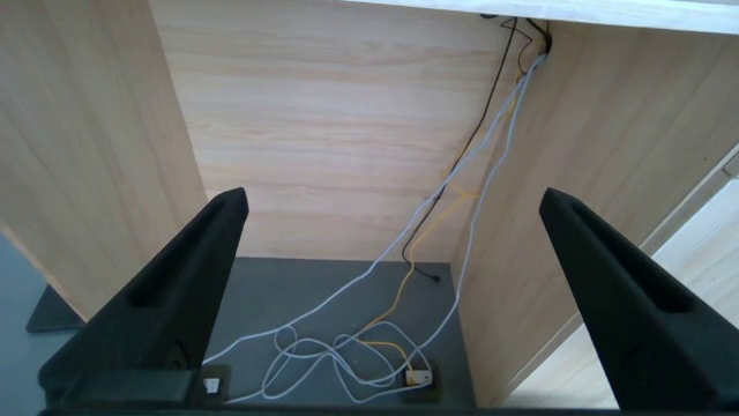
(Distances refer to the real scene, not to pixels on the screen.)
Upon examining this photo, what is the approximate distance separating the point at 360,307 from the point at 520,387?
500mm

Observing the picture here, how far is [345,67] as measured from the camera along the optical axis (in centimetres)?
81.2

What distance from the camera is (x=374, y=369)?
3.535 feet

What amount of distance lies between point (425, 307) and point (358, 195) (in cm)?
41.2

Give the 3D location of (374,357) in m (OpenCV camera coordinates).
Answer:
(0.013, 0.379, 1.097)

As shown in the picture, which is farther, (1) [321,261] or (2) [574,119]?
(1) [321,261]

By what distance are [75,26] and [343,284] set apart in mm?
901

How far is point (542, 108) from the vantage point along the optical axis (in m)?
0.77

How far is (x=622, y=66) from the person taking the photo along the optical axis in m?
0.56

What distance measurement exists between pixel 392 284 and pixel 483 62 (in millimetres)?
705

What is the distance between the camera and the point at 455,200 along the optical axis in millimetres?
1094

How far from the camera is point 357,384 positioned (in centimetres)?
105.4

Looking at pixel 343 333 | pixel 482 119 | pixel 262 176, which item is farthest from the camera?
pixel 343 333

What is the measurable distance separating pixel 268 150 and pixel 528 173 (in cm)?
61.0

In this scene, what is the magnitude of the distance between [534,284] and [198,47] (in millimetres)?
831

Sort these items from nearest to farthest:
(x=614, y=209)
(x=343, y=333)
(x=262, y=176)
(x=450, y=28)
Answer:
(x=614, y=209) < (x=450, y=28) < (x=262, y=176) < (x=343, y=333)

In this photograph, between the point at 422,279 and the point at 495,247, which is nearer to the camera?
the point at 495,247

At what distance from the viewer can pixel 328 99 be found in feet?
2.83

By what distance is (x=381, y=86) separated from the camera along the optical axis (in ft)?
2.76

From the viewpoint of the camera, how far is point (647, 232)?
0.52 m

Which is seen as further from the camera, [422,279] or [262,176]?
[422,279]

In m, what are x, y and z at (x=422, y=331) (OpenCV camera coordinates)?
(0.154, 0.318, 1.150)

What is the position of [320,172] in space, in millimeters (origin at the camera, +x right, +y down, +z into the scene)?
(-131, -134, 1012)
